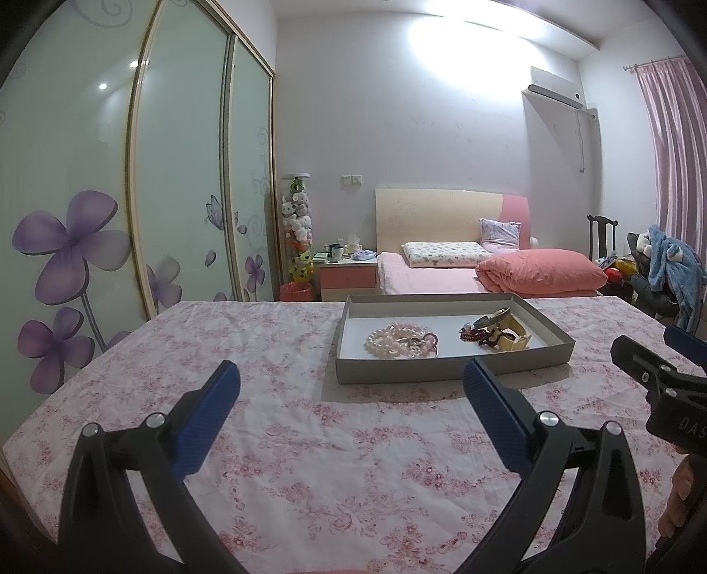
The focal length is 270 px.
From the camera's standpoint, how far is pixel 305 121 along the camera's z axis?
2.08 meters

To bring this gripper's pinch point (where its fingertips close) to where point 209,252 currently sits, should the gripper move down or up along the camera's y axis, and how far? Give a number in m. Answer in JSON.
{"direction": "up", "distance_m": 0.228}

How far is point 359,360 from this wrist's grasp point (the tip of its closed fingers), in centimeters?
16.5

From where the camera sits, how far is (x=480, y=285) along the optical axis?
153.7 centimetres

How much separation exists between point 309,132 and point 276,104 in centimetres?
45.9

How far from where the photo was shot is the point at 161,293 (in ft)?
3.01

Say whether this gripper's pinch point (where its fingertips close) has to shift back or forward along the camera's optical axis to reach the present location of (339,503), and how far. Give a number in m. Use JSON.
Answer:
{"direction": "forward", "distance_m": 0.025}

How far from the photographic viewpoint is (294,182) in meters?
2.09

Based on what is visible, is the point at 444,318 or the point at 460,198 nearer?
the point at 444,318

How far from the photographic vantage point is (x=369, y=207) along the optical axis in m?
2.29

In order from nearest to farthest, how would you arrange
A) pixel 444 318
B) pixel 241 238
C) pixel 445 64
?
pixel 444 318 → pixel 241 238 → pixel 445 64

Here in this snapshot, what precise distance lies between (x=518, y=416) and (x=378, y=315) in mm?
407

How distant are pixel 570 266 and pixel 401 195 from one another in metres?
1.48

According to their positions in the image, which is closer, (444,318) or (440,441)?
(440,441)

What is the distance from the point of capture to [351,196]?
226.4 cm

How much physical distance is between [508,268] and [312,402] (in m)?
1.27

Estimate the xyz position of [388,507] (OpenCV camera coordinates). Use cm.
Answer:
(2.6, 16.1, 14.9)

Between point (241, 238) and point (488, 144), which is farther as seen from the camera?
point (488, 144)

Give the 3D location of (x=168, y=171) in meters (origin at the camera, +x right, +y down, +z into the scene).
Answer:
(-0.807, -0.511, 0.904)

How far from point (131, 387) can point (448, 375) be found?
0.41 metres

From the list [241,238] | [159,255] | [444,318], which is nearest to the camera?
[444,318]

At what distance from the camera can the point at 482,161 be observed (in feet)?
6.89

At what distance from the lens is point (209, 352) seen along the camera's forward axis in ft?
1.19

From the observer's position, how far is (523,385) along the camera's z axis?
265 mm

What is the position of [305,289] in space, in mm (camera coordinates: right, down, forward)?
(-375, 12, 2142)

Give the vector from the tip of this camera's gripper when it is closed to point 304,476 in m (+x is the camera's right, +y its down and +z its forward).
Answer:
(-0.039, 0.118, 0.049)

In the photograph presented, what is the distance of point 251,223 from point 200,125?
2.747 ft
